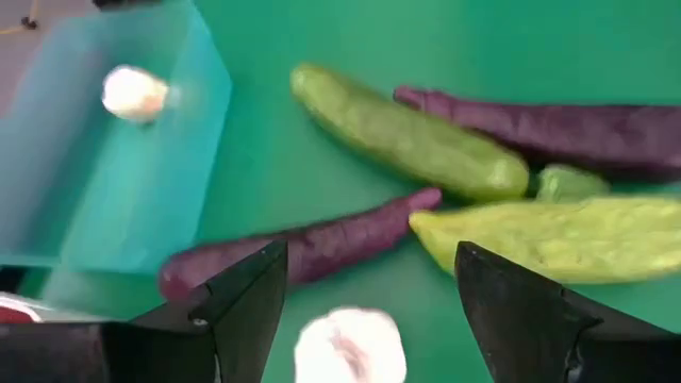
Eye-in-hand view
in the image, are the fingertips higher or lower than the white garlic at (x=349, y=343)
higher

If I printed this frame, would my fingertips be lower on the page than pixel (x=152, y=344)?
no

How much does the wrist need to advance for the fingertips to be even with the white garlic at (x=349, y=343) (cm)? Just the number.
3

